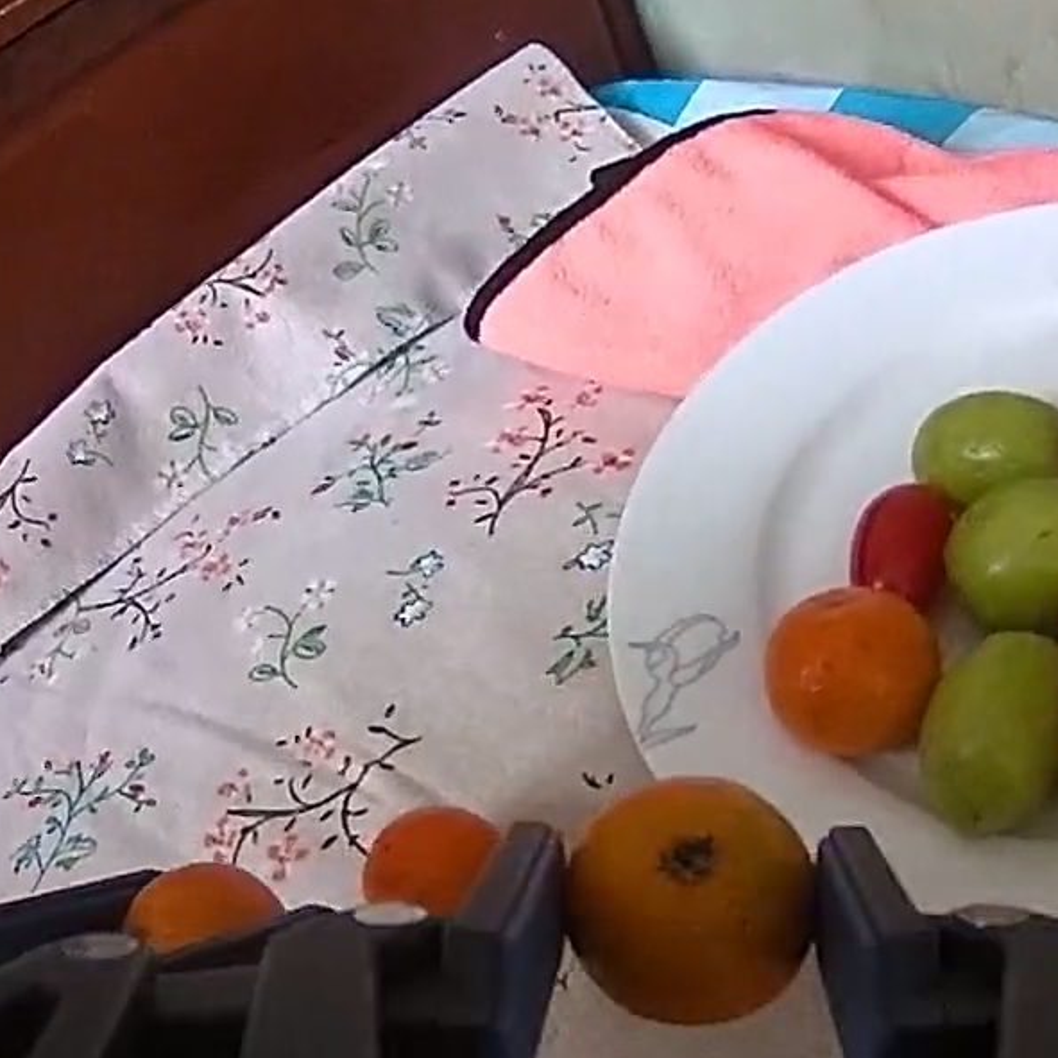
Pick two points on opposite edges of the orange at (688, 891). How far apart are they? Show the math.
True size ≈ 2.6 cm
Edges: (688, 777), (688, 1026)
Apparent size = 1026 - 777 = 249 px
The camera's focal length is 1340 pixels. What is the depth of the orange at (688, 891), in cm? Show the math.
Distance = focal length · true size / apparent size = 1340 · 2.6 / 249 = 14.0 cm
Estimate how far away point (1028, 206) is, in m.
0.333
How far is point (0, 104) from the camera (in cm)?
35.8
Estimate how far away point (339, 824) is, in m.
0.282
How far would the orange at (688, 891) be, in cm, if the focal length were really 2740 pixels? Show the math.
Distance = focal length · true size / apparent size = 2740 · 2.6 / 249 = 28.6 cm
